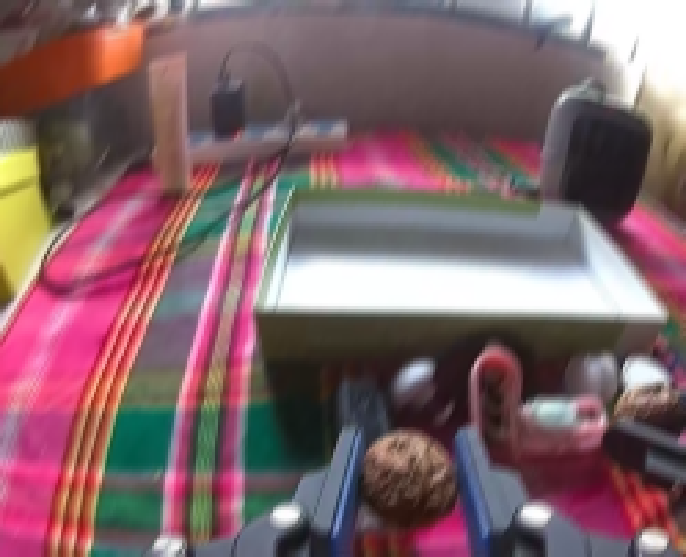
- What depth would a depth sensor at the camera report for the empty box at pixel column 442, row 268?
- 271 millimeters
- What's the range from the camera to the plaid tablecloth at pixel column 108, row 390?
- 189 millimeters
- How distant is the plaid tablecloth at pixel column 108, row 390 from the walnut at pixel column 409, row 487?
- 180 millimeters
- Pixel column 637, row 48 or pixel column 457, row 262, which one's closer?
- pixel column 457, row 262
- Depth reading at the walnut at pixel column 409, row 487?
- 91 millimeters
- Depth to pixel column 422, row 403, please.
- 167 millimeters
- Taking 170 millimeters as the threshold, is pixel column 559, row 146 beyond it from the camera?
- yes
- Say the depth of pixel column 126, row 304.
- 248 millimeters
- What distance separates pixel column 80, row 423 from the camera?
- 170 millimeters
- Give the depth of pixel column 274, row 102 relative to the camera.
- 586 millimeters
